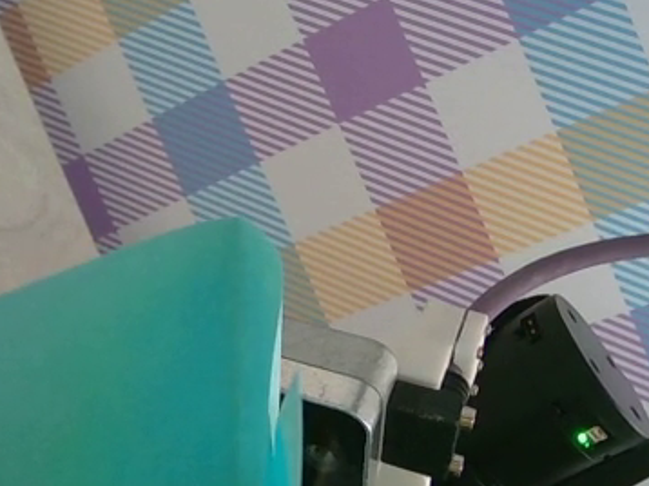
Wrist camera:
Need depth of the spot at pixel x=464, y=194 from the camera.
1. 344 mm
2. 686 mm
2
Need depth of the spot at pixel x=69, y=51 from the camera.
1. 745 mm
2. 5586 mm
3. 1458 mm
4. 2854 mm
1
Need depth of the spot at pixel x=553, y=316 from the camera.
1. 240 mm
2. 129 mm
1
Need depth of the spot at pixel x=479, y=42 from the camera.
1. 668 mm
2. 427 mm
1
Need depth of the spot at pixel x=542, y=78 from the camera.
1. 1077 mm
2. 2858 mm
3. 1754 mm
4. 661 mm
4
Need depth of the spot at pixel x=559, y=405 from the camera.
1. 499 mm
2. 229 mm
2
